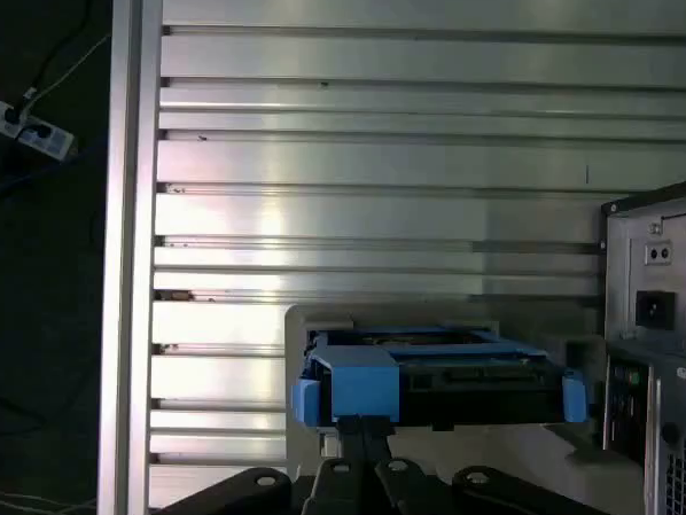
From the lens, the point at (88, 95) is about 118 cm away.
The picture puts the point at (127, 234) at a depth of 34 cm.
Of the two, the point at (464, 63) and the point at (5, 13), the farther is the point at (5, 13).
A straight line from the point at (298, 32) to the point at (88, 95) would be 108 cm long.
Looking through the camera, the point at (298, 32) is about 35 cm away.
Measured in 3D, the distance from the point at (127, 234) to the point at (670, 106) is 42 cm.
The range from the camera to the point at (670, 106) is 35 cm.
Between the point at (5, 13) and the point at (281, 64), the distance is 130 cm.
